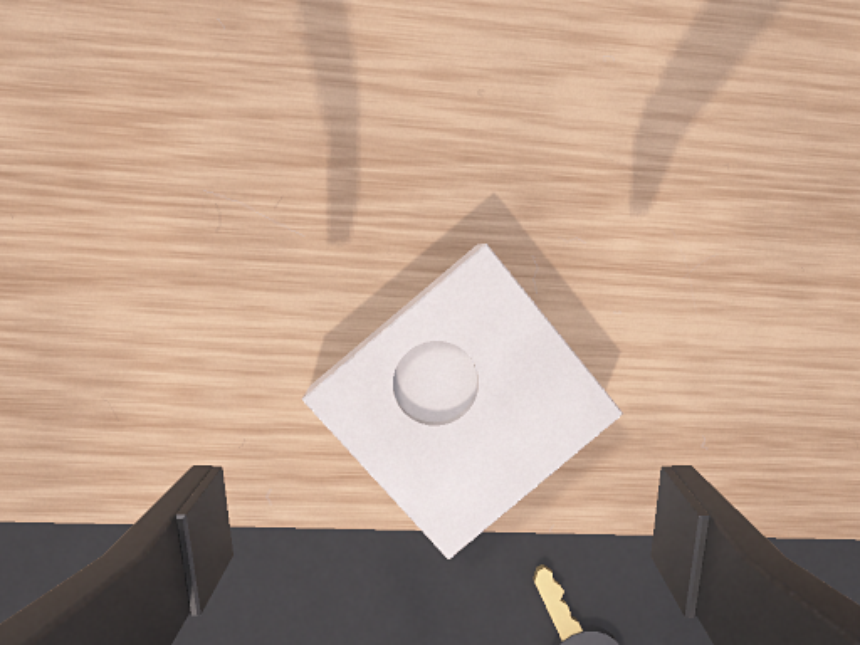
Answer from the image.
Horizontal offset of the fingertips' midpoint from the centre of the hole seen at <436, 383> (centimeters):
1.3 centimeters
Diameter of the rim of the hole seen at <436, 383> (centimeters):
2.4 centimeters
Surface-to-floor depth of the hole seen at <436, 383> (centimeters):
0.3 centimeters
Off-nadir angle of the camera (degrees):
8 degrees
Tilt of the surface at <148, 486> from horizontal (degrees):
0 degrees
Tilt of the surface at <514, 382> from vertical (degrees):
90 degrees
